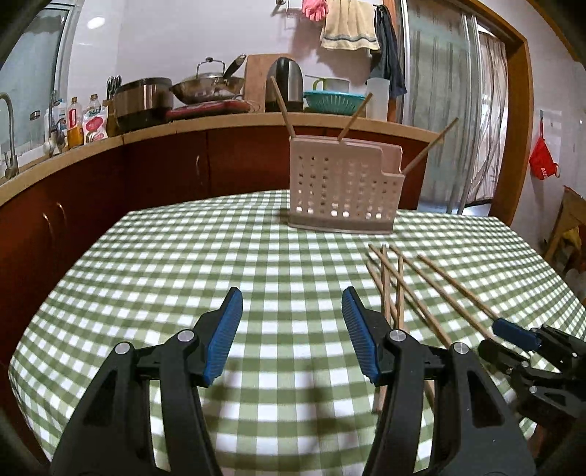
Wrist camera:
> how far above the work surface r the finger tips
8.2 cm.
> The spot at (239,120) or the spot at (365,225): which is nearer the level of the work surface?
The spot at (365,225).
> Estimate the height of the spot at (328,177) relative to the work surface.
9.1 cm.
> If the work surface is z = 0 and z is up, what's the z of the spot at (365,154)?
13.2 cm.
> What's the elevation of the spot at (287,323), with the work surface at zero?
0.0 cm.
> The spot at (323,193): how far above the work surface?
6.5 cm.
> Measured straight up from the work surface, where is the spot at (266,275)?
0.0 cm.
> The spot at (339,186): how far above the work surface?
7.9 cm.
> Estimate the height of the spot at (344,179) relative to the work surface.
9.0 cm.
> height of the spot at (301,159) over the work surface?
11.6 cm.
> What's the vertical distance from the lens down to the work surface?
17.8 cm.
